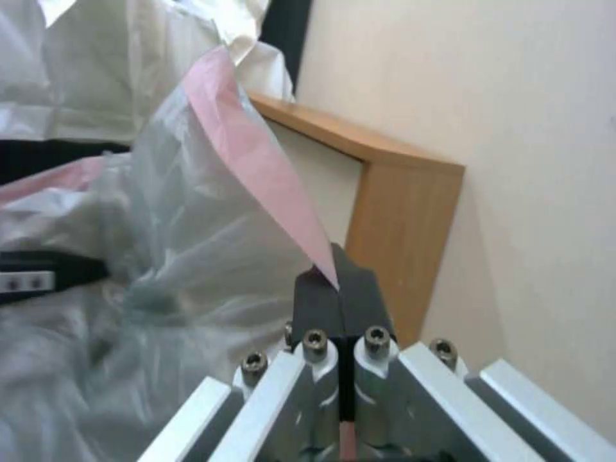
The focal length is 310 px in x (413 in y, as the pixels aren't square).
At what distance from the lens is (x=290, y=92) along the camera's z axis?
2.762ft

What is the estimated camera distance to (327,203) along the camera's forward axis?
1.293 ft

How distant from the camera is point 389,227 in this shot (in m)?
0.42

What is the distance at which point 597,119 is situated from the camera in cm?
45.4

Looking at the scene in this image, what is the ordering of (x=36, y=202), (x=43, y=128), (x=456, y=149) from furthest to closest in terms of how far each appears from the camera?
1. (x=456, y=149)
2. (x=43, y=128)
3. (x=36, y=202)

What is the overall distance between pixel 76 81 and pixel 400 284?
1.806 feet

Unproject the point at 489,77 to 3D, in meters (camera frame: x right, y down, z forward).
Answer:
(0.318, -0.204, 0.546)

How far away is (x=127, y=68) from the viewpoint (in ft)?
1.54

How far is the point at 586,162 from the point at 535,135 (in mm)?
74

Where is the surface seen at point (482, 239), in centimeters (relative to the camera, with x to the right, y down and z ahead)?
(31.7, 0.9, 56.7)

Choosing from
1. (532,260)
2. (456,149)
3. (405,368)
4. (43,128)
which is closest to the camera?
(405,368)

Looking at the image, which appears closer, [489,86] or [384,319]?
[384,319]

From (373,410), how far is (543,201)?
0.56m

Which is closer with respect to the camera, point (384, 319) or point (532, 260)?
point (384, 319)

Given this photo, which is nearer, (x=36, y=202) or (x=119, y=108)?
(x=36, y=202)

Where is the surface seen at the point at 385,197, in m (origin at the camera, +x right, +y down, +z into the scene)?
(0.096, -0.033, 0.391)

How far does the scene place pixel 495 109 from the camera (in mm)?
543

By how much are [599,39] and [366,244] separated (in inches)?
16.40

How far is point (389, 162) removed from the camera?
0.37 meters

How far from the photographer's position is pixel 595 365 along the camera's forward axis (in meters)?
0.47

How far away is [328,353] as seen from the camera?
91 millimetres

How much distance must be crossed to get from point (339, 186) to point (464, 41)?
0.38m

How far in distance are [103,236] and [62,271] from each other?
2.7 cm
